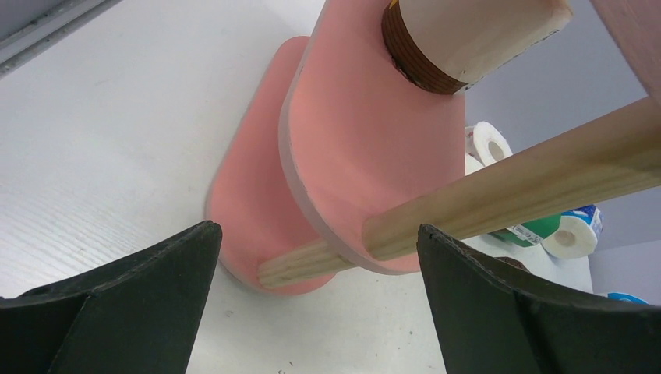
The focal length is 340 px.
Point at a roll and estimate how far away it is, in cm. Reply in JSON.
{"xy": [572, 241], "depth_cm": 71.8}
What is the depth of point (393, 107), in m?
0.287
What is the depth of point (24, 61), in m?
0.317
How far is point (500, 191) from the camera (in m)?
0.145
